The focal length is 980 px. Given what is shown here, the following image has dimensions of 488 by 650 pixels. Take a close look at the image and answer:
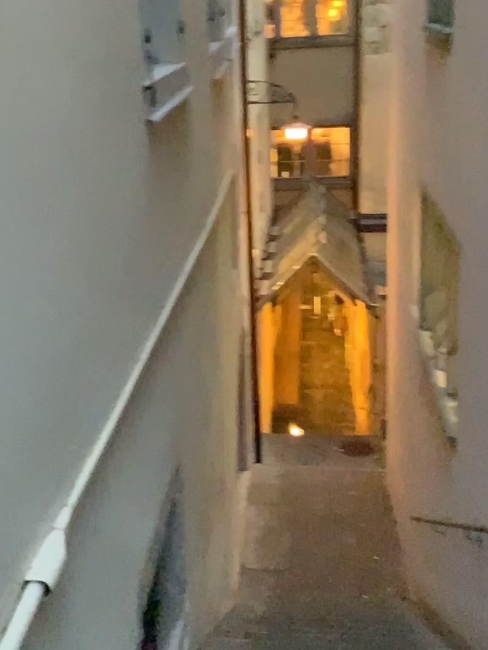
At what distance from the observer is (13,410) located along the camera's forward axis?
7.85 feet

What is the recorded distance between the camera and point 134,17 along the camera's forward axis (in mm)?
4108

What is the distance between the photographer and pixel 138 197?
13.6 ft

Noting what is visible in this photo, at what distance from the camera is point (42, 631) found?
2682 millimetres

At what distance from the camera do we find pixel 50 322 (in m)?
2.71

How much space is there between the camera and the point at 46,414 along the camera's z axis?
2.70 m

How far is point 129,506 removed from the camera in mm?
3788

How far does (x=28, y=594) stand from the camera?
8.15 ft

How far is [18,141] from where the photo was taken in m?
2.37
